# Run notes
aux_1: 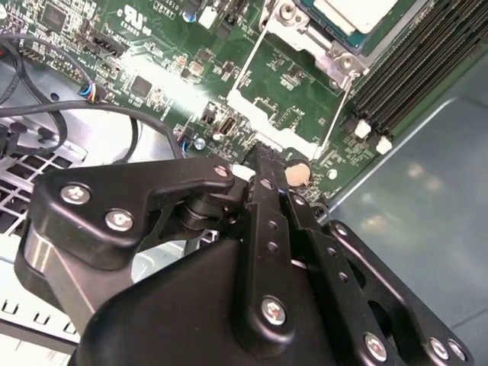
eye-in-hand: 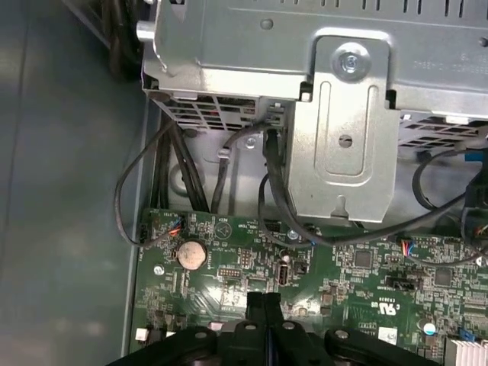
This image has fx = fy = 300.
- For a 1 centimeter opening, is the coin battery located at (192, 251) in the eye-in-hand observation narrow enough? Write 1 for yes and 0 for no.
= 0
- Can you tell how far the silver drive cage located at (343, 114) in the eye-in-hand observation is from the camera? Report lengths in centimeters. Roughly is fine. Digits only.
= 14
